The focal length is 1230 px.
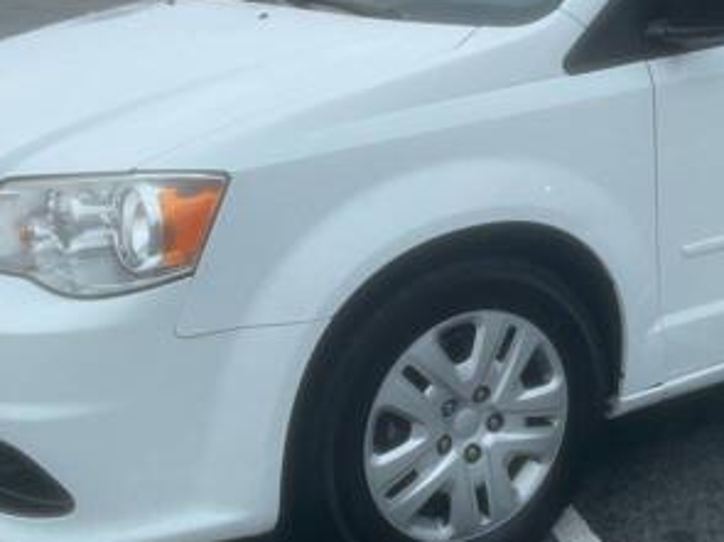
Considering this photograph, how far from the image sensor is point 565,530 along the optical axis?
307 cm

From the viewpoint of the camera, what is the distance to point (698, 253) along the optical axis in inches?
116

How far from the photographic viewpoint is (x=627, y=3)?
9.08ft

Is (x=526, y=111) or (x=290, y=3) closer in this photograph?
(x=526, y=111)

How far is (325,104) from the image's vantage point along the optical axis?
2.46m

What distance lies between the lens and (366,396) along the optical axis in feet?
8.38

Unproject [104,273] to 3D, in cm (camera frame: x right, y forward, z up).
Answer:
(-47, 238, 0)

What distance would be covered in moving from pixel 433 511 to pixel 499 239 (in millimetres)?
636

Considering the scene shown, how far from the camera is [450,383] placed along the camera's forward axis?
8.77 ft

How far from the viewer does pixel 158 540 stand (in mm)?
2461

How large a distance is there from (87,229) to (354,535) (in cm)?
84

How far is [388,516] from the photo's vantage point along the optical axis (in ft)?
8.79

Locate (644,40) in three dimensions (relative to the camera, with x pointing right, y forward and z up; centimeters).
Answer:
(65, 279, 54)

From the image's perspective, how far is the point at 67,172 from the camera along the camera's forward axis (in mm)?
2414

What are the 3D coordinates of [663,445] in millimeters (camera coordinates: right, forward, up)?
(875, 3537, -508)

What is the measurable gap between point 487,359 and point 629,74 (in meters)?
0.73

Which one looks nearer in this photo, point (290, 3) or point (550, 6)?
point (550, 6)

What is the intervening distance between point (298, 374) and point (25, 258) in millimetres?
556

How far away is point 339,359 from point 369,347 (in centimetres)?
6

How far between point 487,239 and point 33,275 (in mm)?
898
